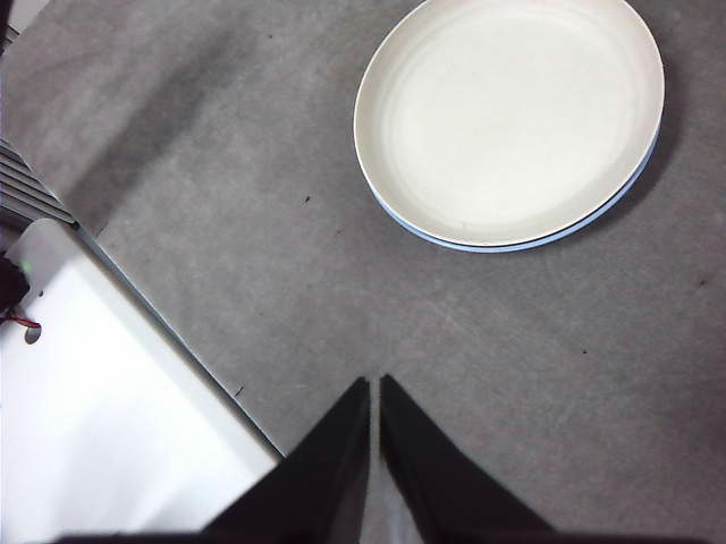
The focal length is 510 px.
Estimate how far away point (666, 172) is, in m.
0.327
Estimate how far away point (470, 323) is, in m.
0.338
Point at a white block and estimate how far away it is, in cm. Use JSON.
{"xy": [103, 431], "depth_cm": 40.3}
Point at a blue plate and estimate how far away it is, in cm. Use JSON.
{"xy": [529, 246], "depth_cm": 32.2}
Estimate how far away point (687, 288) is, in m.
0.301
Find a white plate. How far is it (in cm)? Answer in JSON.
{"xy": [511, 112], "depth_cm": 36.8}
